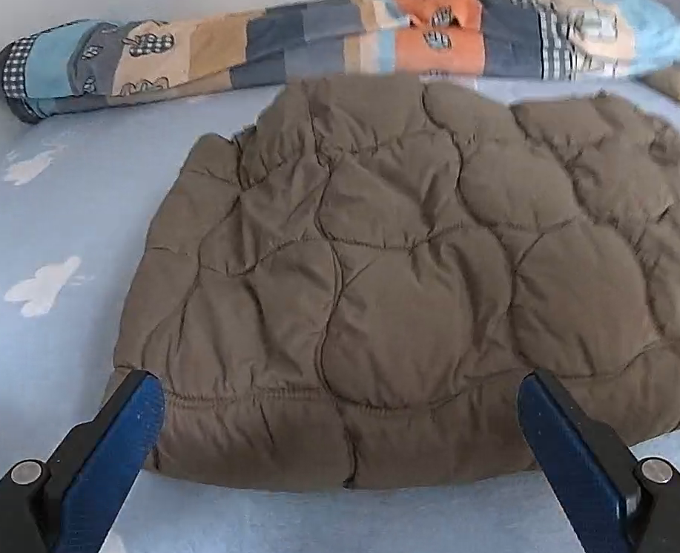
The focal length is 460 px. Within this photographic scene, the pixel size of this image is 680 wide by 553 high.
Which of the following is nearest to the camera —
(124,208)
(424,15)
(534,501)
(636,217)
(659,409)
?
(659,409)

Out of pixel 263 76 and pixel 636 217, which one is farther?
pixel 263 76

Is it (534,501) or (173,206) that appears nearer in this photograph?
(534,501)

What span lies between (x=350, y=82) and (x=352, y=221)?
14.6 cm

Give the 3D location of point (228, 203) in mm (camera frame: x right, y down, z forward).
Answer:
(-82, -53, 327)

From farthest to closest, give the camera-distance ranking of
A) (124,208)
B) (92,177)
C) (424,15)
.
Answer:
1. (424,15)
2. (92,177)
3. (124,208)

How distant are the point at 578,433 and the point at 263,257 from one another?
8.29 inches

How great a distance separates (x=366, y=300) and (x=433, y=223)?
0.236 ft

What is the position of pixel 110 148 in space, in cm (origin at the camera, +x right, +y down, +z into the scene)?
(-37.3, -20.1, 65.4)

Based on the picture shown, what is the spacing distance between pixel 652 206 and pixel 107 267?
47.9 cm

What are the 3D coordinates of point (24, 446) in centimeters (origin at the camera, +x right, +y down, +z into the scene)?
(-23.2, 13.0, 26.4)

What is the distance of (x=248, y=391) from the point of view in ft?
0.68

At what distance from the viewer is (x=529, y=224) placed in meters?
0.25

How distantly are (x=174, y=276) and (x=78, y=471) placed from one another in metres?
0.21

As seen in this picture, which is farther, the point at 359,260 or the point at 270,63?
the point at 270,63

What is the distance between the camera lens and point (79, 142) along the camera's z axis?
70.0 centimetres

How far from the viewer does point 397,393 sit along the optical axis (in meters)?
0.20

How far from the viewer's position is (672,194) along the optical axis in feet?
0.90

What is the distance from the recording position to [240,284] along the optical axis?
25.5 cm

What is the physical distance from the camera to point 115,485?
79 millimetres

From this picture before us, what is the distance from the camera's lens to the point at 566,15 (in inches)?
27.58

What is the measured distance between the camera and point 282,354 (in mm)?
216

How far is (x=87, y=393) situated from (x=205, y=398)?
6.43 inches
